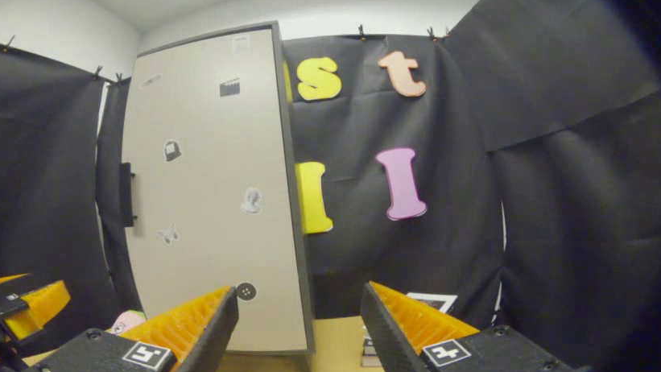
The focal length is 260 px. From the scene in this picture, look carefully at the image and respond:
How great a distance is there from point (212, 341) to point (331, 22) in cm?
144.2

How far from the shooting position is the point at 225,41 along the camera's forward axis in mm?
452

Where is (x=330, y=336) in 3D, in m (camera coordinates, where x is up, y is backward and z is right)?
(-0.533, -0.683, 0.018)

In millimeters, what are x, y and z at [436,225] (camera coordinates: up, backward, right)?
(-166, -902, 404)

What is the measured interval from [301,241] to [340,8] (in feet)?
4.589

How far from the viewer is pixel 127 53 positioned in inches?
42.86

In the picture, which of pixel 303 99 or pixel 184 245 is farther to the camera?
pixel 303 99

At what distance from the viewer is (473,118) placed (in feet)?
3.014

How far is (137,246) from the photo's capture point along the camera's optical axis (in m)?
0.397

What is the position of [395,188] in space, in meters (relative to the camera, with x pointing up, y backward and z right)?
(-0.008, -0.921, 0.240)

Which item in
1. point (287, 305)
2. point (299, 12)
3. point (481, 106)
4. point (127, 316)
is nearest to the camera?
point (287, 305)

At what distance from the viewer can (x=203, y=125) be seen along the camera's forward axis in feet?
1.403

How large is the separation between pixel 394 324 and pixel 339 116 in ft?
3.200

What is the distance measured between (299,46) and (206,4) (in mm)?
947

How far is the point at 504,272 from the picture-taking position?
82.1 cm

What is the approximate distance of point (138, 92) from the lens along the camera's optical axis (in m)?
0.427

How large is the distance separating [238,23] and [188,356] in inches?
63.75

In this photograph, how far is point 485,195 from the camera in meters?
0.879

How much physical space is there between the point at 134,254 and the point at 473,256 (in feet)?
3.569

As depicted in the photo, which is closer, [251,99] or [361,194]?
[251,99]

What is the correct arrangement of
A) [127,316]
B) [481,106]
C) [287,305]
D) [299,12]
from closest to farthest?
[287,305], [127,316], [481,106], [299,12]

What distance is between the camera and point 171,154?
1.372 feet

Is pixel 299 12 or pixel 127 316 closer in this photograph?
pixel 127 316
